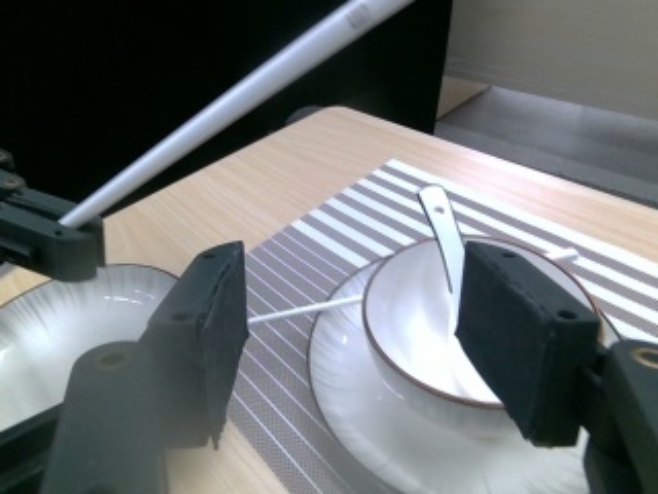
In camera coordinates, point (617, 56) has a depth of 128 cm.
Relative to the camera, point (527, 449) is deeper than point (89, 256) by 7 cm.
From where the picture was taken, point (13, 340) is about 31 cm away.
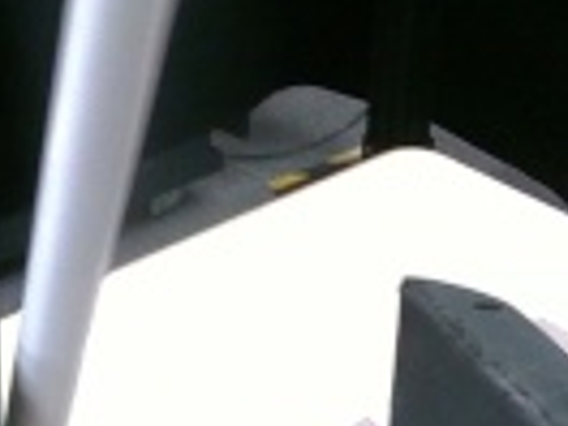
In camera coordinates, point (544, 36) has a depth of 145 cm.
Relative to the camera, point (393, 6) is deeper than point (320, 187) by 104 cm.
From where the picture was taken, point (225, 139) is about 175 cm away.
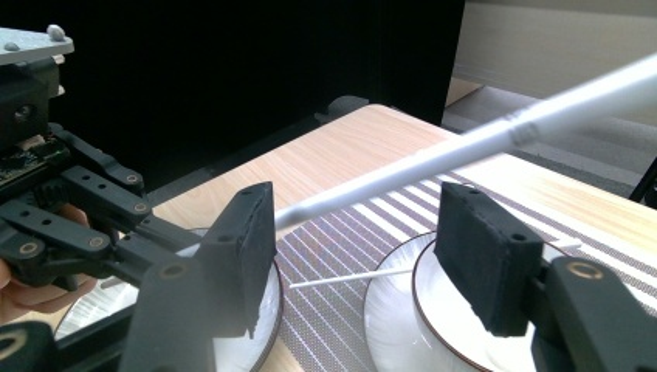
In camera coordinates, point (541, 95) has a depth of 139 cm.
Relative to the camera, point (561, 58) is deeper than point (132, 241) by 113 cm.
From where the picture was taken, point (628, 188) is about 128 cm away.
